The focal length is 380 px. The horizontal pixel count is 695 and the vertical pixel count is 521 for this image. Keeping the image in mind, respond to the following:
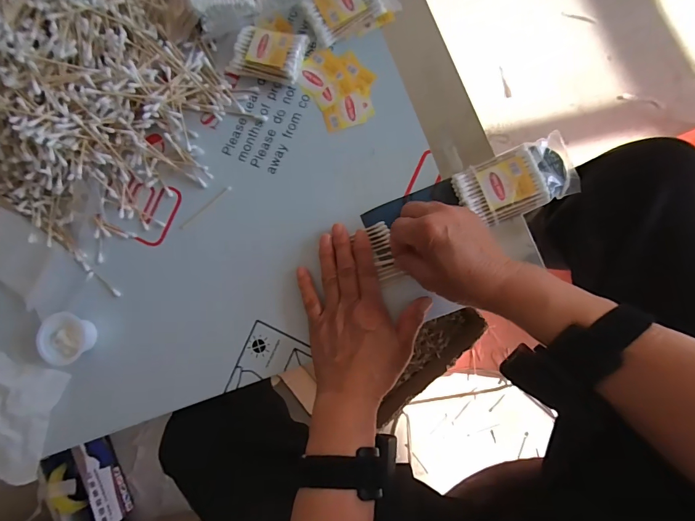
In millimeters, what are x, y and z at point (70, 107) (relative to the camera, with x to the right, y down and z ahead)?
(-277, -153, 376)

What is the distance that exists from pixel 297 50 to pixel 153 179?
0.689 ft

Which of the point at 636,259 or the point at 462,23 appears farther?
the point at 462,23

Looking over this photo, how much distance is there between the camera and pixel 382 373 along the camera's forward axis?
33.0 centimetres

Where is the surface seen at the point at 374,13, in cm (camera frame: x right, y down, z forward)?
(2.8, -25.8, 39.3)

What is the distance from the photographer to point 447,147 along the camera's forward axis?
1.256 feet

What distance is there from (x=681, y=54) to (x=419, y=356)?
2.738 feet

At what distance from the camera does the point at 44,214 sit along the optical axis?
0.428m

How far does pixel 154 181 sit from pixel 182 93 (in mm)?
100

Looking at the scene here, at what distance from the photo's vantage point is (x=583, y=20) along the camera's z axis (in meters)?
0.831

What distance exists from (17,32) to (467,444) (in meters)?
0.913

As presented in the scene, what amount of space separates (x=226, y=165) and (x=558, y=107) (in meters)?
0.760

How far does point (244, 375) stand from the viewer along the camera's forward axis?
0.391 metres

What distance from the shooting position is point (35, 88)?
0.365 m

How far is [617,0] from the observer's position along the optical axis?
84.6cm

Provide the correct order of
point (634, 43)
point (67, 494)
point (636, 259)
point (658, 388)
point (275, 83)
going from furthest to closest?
point (634, 43), point (67, 494), point (275, 83), point (636, 259), point (658, 388)

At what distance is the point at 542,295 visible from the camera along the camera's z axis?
27.1 cm

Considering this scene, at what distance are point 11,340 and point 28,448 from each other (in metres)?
0.118

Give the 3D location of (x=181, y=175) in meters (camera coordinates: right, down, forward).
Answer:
(-0.184, -0.095, 0.417)

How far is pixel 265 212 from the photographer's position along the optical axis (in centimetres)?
40.5

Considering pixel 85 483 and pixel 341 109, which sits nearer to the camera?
pixel 341 109

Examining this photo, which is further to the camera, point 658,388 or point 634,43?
point 634,43

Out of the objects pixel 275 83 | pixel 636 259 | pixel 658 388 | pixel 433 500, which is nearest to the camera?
pixel 658 388
